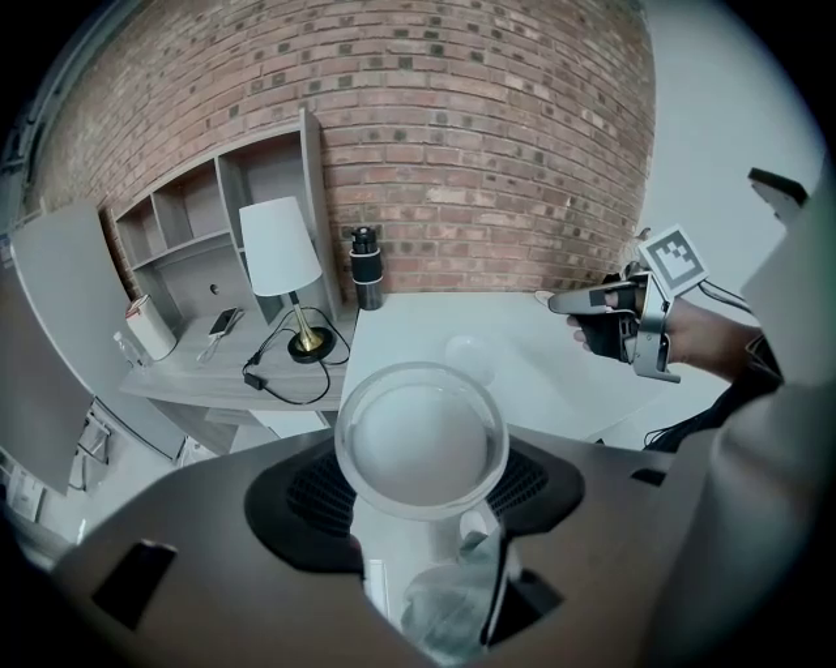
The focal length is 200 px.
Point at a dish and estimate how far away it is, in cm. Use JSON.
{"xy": [469, 351], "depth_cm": 49.3}
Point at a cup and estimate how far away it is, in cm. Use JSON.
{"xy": [422, 439], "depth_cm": 8.6}
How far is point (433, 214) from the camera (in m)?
0.573
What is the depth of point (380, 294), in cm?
62.0
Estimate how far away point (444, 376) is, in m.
0.097
